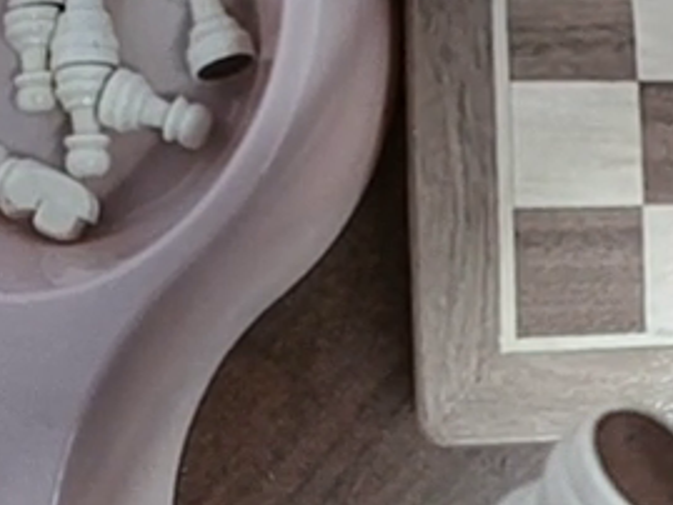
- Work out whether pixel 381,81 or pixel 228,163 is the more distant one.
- Pixel 381,81 is the more distant one.
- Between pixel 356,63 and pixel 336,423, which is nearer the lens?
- I'd say pixel 356,63.
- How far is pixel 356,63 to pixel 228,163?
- I'd say 39 millimetres.
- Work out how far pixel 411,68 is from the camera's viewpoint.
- The camera is 193 millimetres from pixel 411,68.
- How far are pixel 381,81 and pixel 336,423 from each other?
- It's about 89 millimetres.
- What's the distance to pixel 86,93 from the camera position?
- Approximately 201 millimetres.
